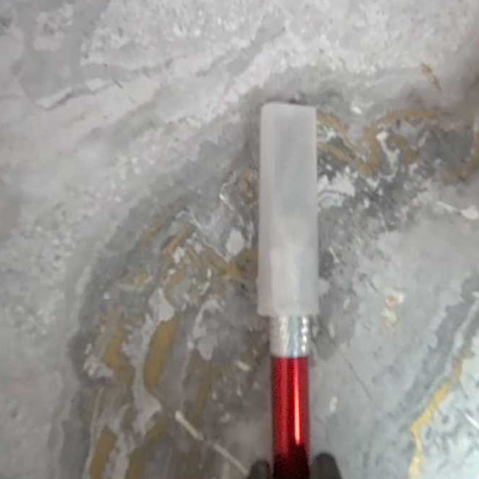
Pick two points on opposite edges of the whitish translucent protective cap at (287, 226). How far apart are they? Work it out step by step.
True span ≈ 4.2 cm
Opposite edges: (287, 104), (287, 315)
Span in the image = 315 - 104 = 211 px
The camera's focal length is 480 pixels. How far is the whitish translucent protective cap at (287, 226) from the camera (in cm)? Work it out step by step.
Depth = focal length · true span / span in the image = 480 · 4.2 / 211 = 9.6 cm
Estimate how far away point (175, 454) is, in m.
0.097
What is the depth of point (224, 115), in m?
0.107
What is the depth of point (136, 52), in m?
0.107
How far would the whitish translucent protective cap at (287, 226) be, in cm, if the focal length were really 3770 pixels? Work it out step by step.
Depth = focal length · true span / span in the image = 3770 · 4.2 / 211 = 75.0 cm
